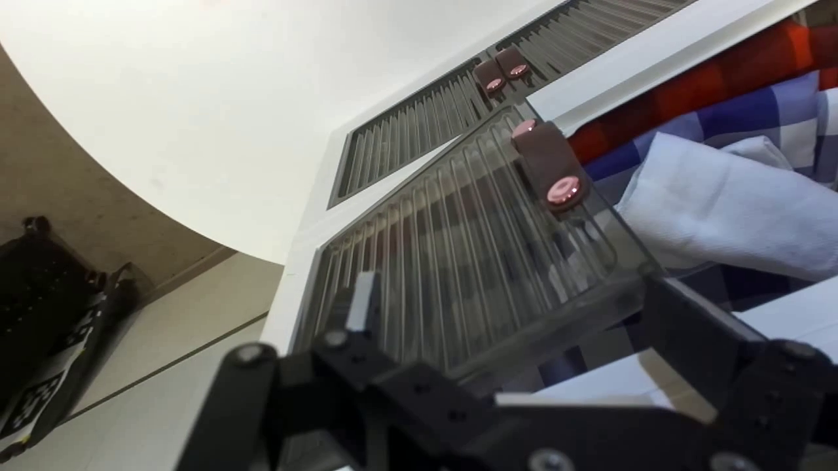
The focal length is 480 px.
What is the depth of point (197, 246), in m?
1.809
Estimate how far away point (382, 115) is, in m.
0.624
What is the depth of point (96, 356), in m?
1.644
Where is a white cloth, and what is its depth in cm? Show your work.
Pixel: (717, 208)
Edges: (720, 262), (750, 160)
Size in pixels = sqrt((750 - 720)^2 + (262 - 160)^2) = 106 px
Physical size: about 6.9 cm
Depth = focal length * physical size / size in pixels = 480 * 6.9 / 106 = 31.2 cm
